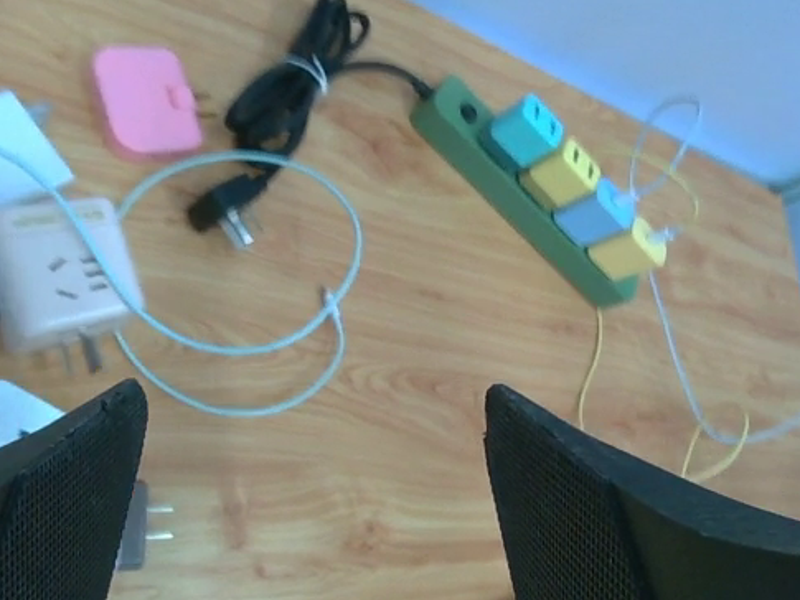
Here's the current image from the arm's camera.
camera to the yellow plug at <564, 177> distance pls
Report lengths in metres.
approximately 0.478 metres
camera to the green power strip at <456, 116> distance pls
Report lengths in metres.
approximately 0.488 metres
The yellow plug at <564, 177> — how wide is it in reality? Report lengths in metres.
approximately 0.048 metres
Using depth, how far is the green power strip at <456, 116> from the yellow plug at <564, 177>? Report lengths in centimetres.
approximately 9.3 centimetres
